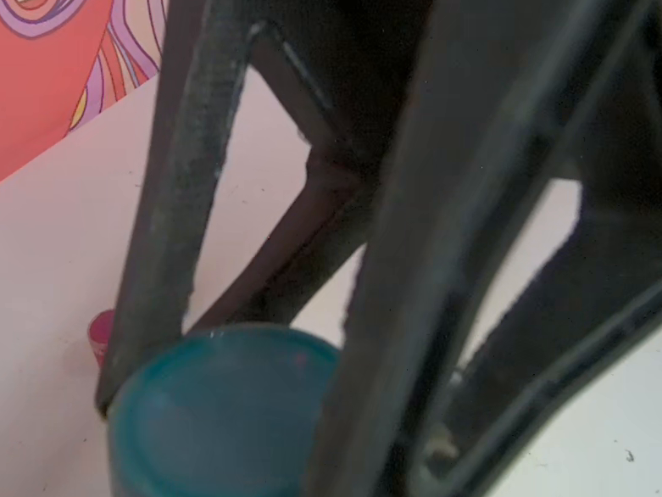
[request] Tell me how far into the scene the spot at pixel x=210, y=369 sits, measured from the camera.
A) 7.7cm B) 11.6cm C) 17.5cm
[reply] A)
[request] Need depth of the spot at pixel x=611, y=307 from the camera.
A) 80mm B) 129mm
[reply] A)
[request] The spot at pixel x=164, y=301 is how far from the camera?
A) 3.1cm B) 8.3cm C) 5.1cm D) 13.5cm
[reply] B)
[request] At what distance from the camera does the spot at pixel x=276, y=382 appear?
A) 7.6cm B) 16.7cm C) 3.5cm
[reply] A)
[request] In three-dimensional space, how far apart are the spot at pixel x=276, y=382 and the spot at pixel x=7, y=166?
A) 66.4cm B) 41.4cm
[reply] A)
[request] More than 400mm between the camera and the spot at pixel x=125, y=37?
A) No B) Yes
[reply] B)
